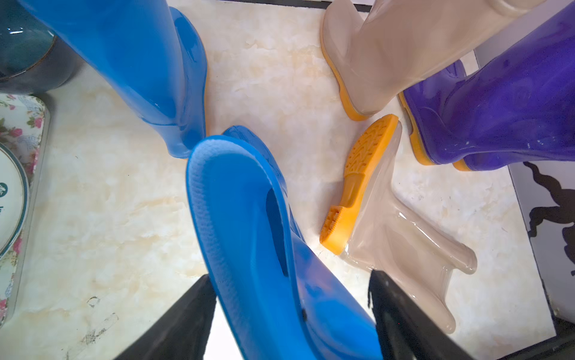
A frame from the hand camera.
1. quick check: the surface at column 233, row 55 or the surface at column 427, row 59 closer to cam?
the surface at column 427, row 59
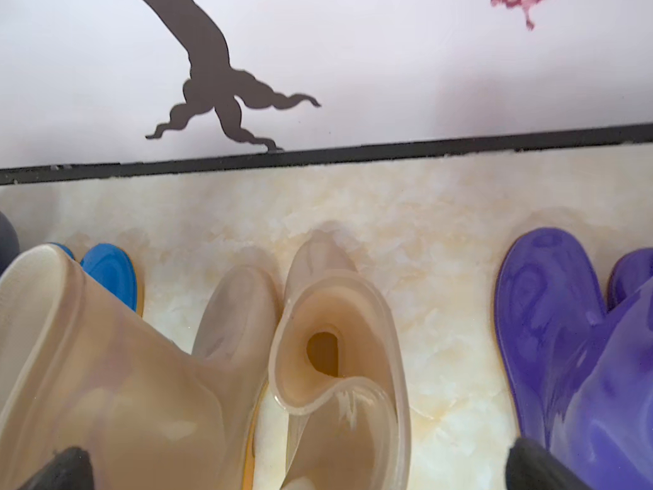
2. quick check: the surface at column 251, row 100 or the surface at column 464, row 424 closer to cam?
the surface at column 464, row 424
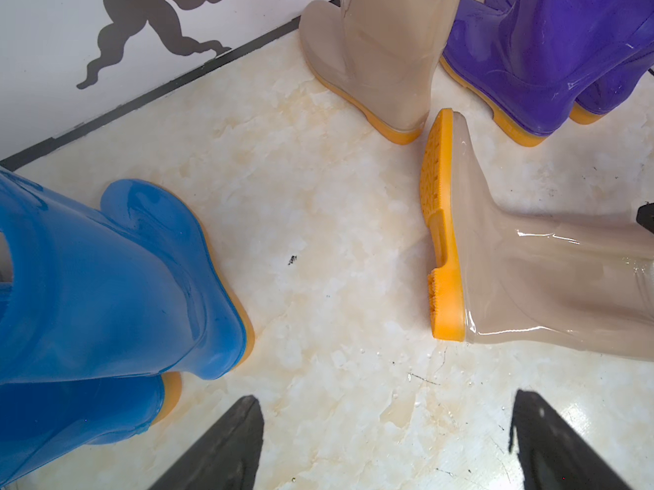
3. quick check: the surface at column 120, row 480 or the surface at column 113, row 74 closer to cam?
the surface at column 120, row 480
